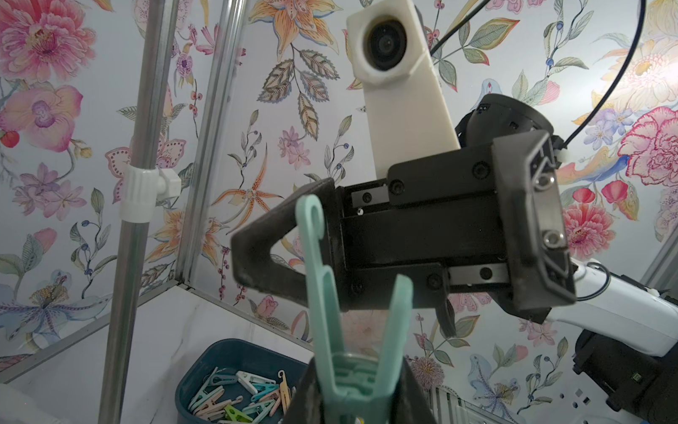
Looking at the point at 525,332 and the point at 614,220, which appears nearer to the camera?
the point at 614,220

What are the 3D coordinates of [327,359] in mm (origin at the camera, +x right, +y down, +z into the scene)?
(-2, 34, 70)

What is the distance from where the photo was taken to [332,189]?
149 mm

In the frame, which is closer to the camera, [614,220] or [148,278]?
[614,220]

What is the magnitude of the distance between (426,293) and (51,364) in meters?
0.675

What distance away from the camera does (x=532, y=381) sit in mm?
648

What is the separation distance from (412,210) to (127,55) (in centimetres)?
59.8

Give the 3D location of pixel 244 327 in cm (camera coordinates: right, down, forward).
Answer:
(-22.7, 26.3, 70.9)

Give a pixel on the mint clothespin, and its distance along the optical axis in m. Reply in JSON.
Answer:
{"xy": [356, 396], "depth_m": 0.068}

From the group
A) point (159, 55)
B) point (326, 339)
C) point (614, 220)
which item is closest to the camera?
point (326, 339)

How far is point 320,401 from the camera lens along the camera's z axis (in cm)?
7.6

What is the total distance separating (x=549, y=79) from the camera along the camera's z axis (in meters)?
0.527

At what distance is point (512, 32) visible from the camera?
53.0cm

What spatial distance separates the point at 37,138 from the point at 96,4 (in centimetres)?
20.2

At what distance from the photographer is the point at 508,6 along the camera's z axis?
524 millimetres

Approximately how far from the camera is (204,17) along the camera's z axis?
0.616 m

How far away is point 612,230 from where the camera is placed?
21.44 inches

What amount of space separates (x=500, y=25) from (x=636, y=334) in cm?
53.6
